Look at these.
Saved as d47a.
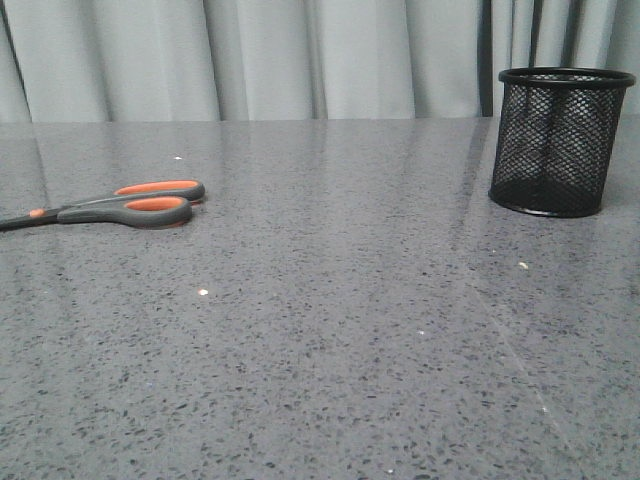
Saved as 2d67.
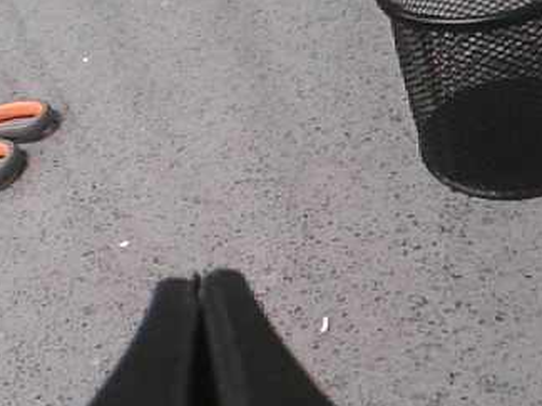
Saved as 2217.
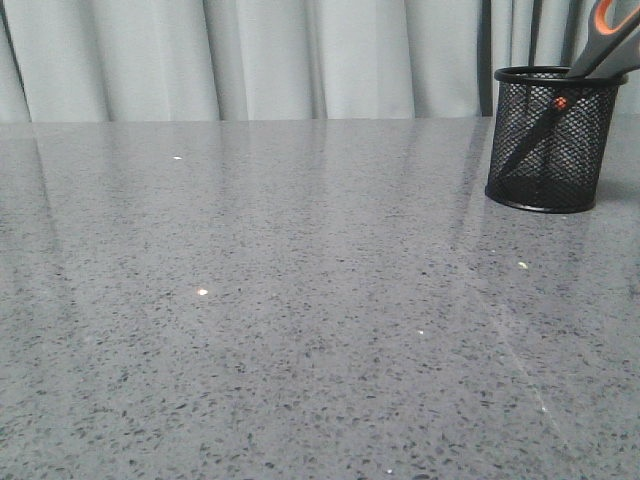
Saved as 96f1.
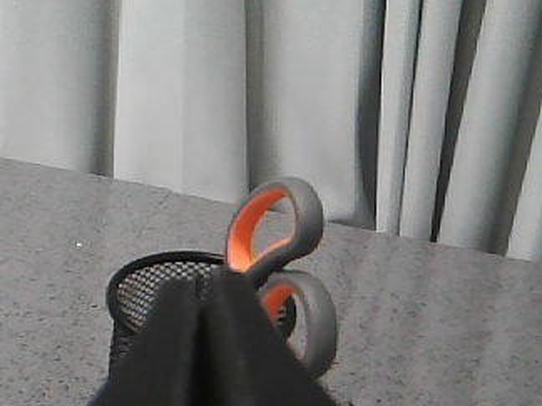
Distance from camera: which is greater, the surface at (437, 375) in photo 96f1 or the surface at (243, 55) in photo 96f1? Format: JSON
{"result": "surface at (243, 55) in photo 96f1"}
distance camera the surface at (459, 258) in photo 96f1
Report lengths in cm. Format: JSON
{"result_cm": 70.5}
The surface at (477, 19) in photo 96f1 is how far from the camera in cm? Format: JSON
{"result_cm": 70.2}
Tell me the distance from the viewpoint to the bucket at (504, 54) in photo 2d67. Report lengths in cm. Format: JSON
{"result_cm": 30.6}
